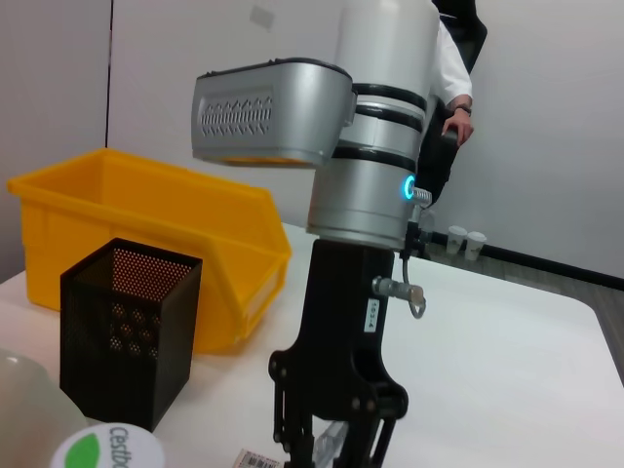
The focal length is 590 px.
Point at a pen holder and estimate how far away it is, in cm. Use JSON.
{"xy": [129, 297], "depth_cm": 37.9}
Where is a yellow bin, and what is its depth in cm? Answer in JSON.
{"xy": [98, 210], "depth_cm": 47.0}
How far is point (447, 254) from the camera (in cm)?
302.6
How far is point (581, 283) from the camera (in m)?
3.001
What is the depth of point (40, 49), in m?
0.650
